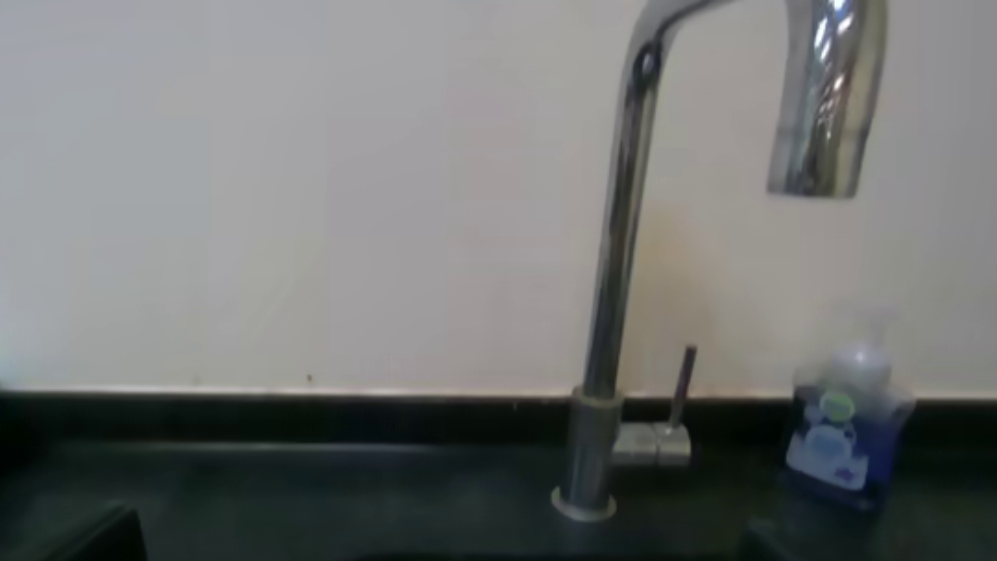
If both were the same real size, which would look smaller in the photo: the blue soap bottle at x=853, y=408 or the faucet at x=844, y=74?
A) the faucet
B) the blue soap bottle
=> B)
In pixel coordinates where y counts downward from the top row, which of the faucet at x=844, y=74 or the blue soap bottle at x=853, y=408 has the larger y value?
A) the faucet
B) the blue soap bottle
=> B)
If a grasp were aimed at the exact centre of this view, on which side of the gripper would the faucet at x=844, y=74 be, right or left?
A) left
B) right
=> B)
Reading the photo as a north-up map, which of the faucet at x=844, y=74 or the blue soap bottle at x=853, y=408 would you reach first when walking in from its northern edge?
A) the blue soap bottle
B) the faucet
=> B)
